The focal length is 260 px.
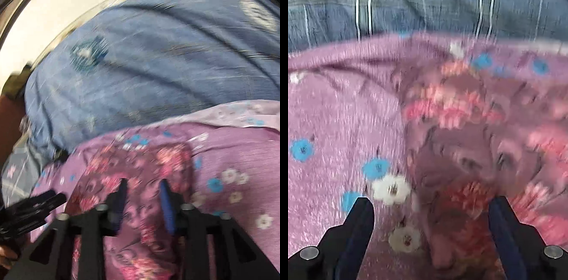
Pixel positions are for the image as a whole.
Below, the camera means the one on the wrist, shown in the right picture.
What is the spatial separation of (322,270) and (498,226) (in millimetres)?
71

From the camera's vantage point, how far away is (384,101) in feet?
0.687

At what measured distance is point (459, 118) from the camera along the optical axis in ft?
0.658

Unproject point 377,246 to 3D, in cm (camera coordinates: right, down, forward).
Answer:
(-3.0, 6.3, 14.3)

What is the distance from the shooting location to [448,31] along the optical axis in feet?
0.804

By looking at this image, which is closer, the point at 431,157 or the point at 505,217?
the point at 505,217

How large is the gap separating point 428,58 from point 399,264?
0.173 meters

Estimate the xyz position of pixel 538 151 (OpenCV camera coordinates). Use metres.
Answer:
(0.083, 0.009, 0.185)

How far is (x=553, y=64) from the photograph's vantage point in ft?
0.854

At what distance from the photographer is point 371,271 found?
133mm

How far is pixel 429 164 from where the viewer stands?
0.169m

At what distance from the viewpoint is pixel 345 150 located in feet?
0.606

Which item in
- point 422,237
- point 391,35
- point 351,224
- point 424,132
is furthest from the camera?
point 391,35

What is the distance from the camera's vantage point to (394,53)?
230mm

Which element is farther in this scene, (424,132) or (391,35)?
(391,35)

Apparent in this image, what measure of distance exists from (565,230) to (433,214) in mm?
86

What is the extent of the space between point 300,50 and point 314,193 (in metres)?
0.154
